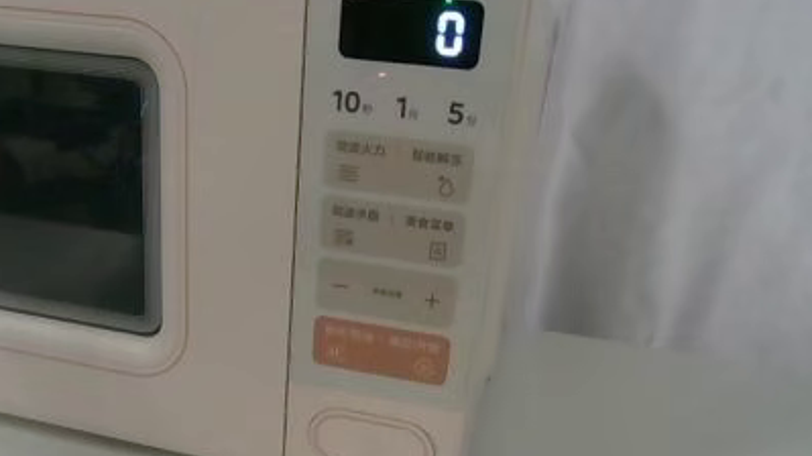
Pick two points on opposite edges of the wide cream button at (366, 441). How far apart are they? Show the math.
True span ~ 5.6 cm
Endpoints: (311, 431), (435, 454)
Span in the image = sqrt((435 - 311)**2 + (454 - 431)**2) = 126 px
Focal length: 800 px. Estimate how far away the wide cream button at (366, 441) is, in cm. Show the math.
Distance from the camera = focal length * true span / span in the image = 800 * 5.6 / 126 = 35.6 cm
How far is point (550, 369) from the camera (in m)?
0.529
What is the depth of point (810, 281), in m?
0.607
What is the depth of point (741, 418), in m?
0.487
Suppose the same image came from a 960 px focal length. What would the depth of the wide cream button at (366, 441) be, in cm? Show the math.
Distance from the camera = focal length * true span / span in the image = 960 * 5.6 / 126 = 42.7 cm
